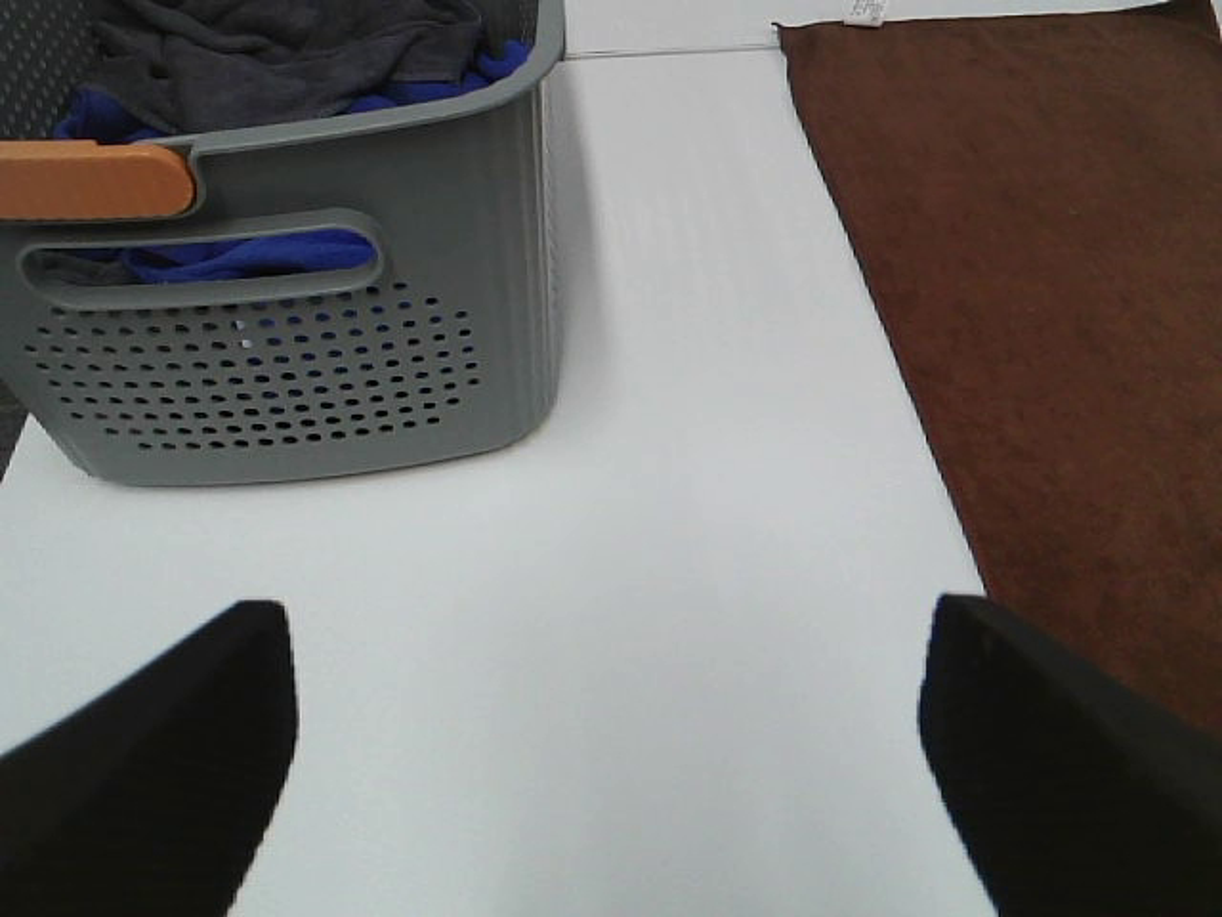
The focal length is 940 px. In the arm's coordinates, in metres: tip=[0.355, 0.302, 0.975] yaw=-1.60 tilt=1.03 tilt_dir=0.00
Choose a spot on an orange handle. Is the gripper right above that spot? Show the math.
Orange handle: pixel (94, 182)
Where the gripper would land: below the picture
Offset right in the picture ≈ -0.157 m
Offset up in the picture ≈ 0.184 m
Picture right, in the arm's axes = (cos(yaw), sin(yaw)) = (cos(-1.60), sin(-1.60)) = (-0.029, -1.000)
Picture up, in the arm's axes = (-sin(yaw), cos(yaw)) = (1.000, -0.029)
Move = offset right · picture right + offset up · picture up = -0.157 · (-0.029, -1.000) + 0.184 · (1.000, -0.029) = (0.189, 0.152) m
Goal = tip + move = (0.355, 0.302) + (0.189, 0.152) = (0.544, 0.454) m
Length of the move = √(0.189² + 0.152²) = 0.243 m
Lined up (within 0.02 m)? 0.243 ≥ 0.02, so no
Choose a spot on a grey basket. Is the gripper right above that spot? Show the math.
Grey basket: pixel (289, 362)
Where the gripper would land: below the picture
Offset right in the picture ≈ -0.129 m
Offset up in the picture ≈ 0.196 m
Picture right, in the arm's axes = (cos(yaw), sin(yaw)) = (cos(-1.60), sin(-1.60)) = (-0.029, -1.000)
Picture up, in the arm's axes = (-sin(yaw), cos(yaw)) = (1.000, -0.029)
Move = offset right · picture right + offset up · picture up = -0.129 · (-0.029, -1.000) + 0.196 · (1.000, -0.029) = (0.200, 0.123) m
Goal = tip + move = (0.355, 0.302) + (0.200, 0.123) = (0.555, 0.425) m
Length of the move = √(0.200² + 0.123²) = 0.235 m
Lined up (within 0.02 m)? 0.235 ≥ 0.02, so no
